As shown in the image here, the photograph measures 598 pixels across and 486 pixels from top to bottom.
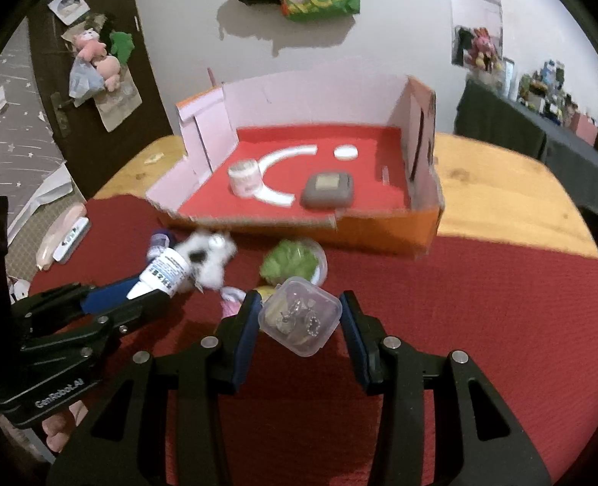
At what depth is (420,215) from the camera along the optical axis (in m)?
0.137

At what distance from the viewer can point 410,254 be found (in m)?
0.175

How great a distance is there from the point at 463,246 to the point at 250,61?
1293mm

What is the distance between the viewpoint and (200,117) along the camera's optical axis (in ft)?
0.870

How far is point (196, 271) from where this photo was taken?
177 millimetres

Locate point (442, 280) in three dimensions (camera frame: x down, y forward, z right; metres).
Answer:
(0.030, 0.159, 0.112)

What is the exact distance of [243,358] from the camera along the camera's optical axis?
0.258 feet

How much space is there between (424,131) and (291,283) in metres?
0.196

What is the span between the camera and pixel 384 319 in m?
0.148

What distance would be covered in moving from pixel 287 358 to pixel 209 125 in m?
0.307

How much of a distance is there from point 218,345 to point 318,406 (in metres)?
0.085

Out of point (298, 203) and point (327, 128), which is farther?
point (327, 128)

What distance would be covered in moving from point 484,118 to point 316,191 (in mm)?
990

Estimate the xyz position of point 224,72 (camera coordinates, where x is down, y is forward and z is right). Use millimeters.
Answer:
(-954, 1015, -422)

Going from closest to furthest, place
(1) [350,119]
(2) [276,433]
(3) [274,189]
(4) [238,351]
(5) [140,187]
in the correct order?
(4) [238,351]
(2) [276,433]
(3) [274,189]
(1) [350,119]
(5) [140,187]

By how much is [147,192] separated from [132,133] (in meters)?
1.358

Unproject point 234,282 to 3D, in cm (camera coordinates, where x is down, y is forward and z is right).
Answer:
(3.2, 18.4, -5.2)

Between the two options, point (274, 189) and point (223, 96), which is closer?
point (274, 189)

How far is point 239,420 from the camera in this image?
0.114 m

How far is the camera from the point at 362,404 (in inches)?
4.45

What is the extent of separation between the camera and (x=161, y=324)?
16.4 cm

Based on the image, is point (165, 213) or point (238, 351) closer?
point (238, 351)

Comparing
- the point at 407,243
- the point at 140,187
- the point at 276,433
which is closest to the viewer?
the point at 276,433
